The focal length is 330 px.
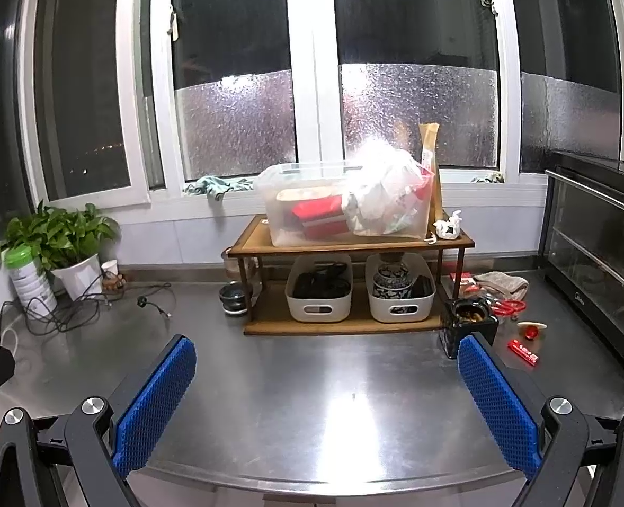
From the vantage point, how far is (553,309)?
625 mm

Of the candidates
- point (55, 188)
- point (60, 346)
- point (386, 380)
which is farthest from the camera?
point (55, 188)

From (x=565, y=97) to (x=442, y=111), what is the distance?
39.0cm

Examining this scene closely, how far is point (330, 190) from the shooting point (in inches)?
23.65

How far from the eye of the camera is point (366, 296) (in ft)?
2.545

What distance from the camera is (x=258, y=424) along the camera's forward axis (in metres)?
0.467

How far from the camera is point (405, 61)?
68.0 centimetres

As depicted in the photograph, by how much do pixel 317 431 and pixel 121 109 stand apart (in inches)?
35.57

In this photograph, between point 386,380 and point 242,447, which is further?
point 386,380

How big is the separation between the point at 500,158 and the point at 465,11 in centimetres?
41.4

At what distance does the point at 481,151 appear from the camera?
756 mm

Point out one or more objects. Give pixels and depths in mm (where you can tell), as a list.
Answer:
- clear bin (287,212)
- crumpled white wad (447,224): 588 mm
- black cup (471,320): 552 mm
- red wrapper (522,353): 515 mm
- table (324,392): 522 mm

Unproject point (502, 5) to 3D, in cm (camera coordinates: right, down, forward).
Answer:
(48.1, -63.6, 53.8)

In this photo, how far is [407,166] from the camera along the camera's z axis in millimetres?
544

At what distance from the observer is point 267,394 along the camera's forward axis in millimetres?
526

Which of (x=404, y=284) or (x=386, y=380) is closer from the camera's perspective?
(x=386, y=380)

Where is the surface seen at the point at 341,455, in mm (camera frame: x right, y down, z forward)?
(41, 292, 403)

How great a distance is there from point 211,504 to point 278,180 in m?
0.625
